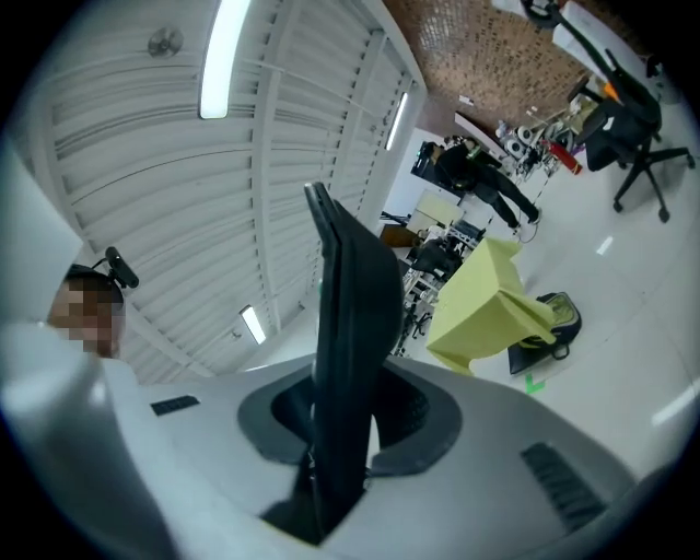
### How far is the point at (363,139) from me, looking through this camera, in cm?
Roughly 255.5 cm

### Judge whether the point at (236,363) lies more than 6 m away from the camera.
No

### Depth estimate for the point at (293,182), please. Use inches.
Roughly 78.6 in

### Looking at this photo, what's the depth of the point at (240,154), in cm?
Roughly 119.4 cm

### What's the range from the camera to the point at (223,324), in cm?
Roughly 210.4 cm

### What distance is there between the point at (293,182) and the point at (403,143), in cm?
Roughly 301.8 cm

